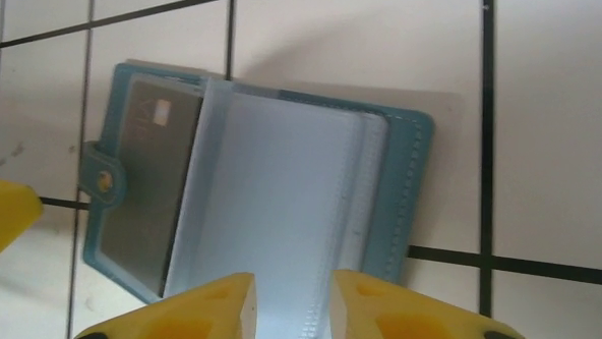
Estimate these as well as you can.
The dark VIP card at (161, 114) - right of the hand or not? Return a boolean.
false
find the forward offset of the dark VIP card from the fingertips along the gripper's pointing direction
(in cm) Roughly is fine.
9cm
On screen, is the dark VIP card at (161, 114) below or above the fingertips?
above
